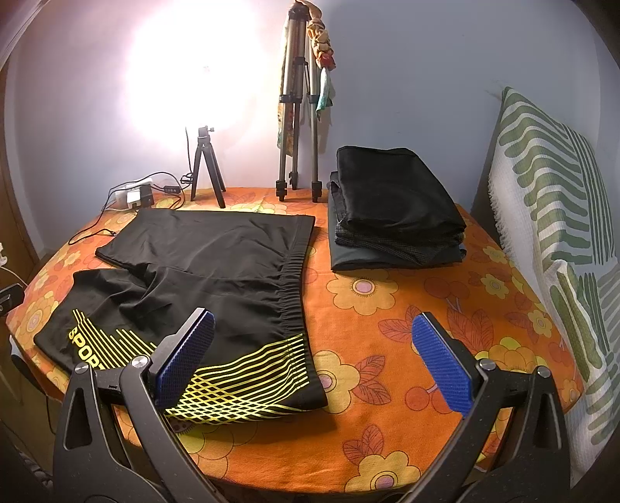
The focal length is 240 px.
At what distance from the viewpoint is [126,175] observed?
628 millimetres

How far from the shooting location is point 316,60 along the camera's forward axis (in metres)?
0.398

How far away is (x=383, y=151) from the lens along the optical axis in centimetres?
44.7

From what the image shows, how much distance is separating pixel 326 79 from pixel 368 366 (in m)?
0.516

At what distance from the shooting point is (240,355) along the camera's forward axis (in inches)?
9.11

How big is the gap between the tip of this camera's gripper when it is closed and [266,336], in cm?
14.4

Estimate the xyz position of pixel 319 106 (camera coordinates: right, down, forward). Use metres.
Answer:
(0.018, -0.285, 0.432)

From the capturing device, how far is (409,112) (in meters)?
0.520

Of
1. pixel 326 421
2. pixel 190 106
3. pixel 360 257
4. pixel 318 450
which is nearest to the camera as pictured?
pixel 318 450

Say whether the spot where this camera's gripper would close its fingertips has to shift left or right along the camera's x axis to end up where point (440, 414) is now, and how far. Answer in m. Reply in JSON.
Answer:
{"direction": "right", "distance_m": 0.133}

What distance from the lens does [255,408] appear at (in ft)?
0.580

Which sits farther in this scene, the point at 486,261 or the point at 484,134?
the point at 484,134

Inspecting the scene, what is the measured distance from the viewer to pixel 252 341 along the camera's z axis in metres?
0.244

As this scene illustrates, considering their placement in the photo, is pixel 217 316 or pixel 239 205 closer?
pixel 217 316

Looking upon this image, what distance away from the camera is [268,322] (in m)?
0.269

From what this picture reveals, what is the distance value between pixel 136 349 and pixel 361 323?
29.0cm

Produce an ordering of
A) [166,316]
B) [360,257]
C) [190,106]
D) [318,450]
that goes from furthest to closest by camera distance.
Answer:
[190,106] > [360,257] > [166,316] > [318,450]

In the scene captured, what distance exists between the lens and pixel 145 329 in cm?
24.5

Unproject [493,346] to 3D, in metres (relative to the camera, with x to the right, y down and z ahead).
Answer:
(0.253, 0.140, 0.239)

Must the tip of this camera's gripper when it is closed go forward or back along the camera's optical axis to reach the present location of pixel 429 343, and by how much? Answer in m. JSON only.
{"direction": "back", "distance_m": 0.039}

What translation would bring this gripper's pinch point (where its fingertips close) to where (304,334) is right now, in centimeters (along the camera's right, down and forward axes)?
(-0.8, 6.4, 13.0)

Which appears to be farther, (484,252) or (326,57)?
(484,252)

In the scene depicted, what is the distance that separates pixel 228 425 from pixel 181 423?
0.166 ft

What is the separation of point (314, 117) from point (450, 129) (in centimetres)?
38.9

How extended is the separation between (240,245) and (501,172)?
2.156 feet

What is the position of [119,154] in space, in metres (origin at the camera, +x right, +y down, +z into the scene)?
(-0.655, -0.316, 0.582)

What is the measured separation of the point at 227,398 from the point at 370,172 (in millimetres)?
397
